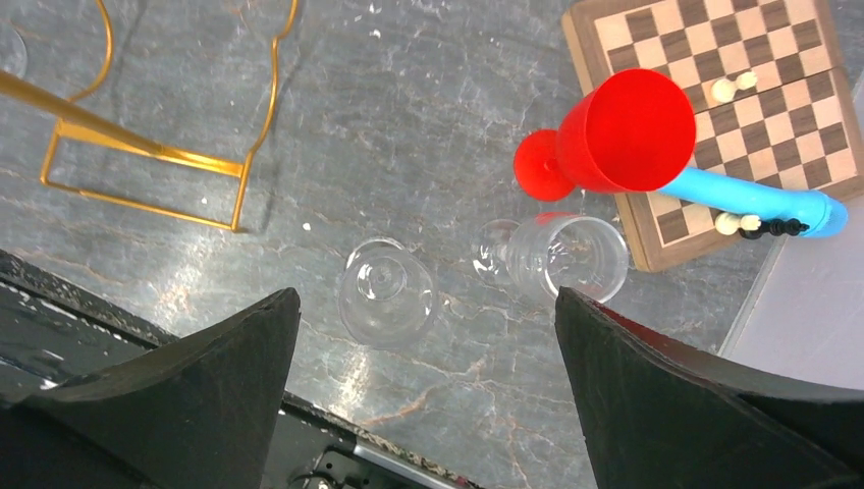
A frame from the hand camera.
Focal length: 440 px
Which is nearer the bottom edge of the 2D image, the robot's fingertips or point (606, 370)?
point (606, 370)

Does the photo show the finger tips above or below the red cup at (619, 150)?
below

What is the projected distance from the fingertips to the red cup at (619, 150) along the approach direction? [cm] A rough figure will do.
20 cm

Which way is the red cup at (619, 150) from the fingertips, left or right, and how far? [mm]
151 mm right

